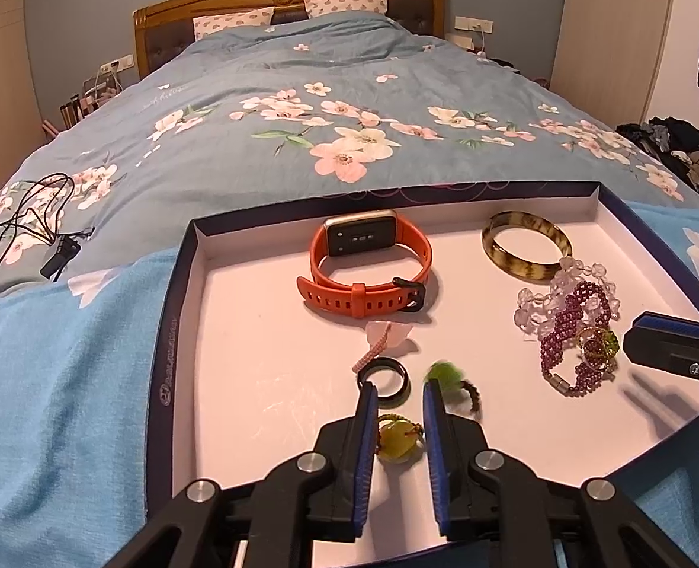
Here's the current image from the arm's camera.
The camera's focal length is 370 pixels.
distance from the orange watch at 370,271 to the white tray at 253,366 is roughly 8 cm
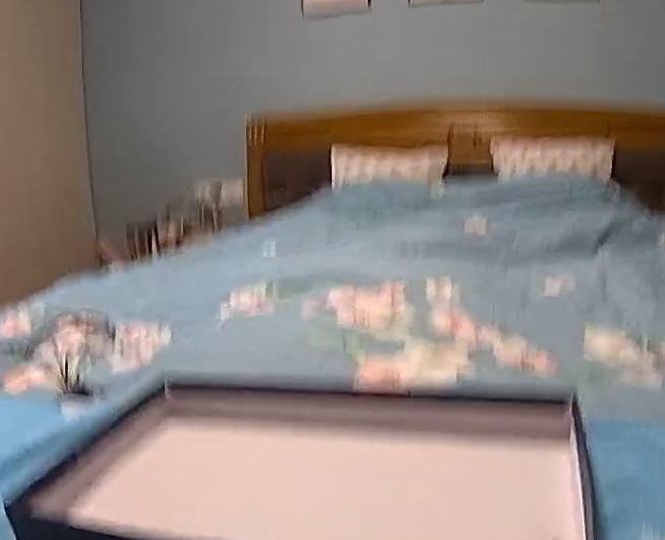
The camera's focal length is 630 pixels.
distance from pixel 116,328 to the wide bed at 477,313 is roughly 66 cm
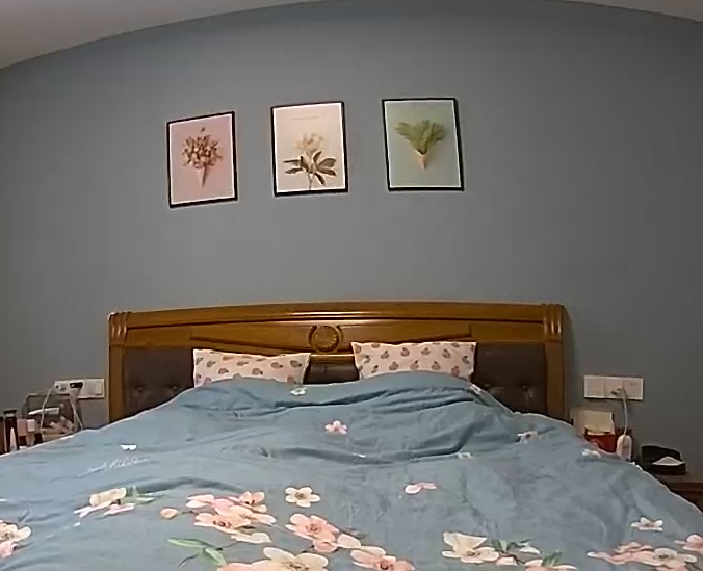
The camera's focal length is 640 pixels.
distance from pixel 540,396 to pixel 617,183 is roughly 93 cm
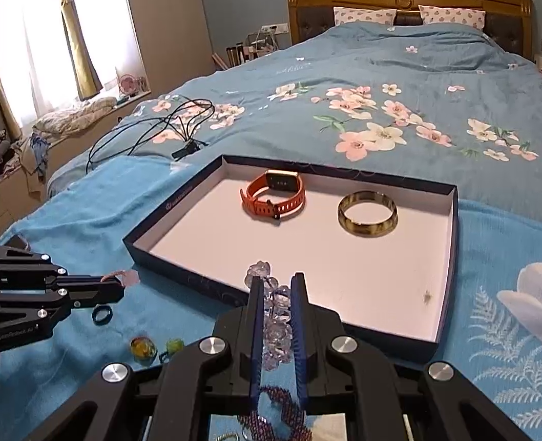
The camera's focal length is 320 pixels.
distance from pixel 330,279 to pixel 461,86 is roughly 103 cm
